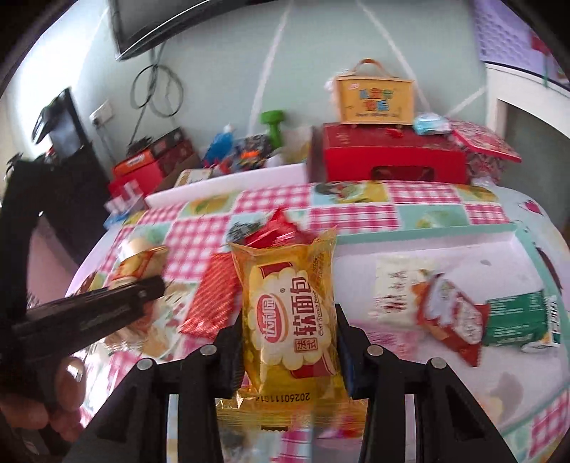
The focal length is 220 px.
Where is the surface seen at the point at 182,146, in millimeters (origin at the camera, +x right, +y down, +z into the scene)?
(-365, -359, 628)

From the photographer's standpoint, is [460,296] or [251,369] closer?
[251,369]

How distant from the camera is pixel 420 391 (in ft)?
0.20

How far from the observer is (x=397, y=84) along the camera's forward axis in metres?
0.37

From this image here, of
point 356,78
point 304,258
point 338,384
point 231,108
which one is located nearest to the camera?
point 338,384

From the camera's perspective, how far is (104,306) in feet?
0.25

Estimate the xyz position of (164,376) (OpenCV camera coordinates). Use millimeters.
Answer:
(-48, 48, 64)

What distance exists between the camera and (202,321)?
0.22m

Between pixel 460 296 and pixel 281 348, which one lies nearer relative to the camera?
pixel 281 348

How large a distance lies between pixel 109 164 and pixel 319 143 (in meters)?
0.90

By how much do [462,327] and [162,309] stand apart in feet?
1.09

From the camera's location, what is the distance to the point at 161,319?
0.24 meters

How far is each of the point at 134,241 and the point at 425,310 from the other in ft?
1.30

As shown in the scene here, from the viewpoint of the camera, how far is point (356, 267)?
236 mm

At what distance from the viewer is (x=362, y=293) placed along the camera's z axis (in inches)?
8.37

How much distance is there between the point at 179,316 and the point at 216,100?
0.65 m

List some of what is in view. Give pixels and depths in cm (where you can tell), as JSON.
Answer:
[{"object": "green packet", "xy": [516, 317]}, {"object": "white packet", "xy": [399, 292], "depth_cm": 18.2}, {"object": "red-and-white packet", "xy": [452, 317], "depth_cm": 13.4}, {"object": "yellow soft bread packet", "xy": [289, 317], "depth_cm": 8.9}]

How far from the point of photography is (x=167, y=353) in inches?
7.95
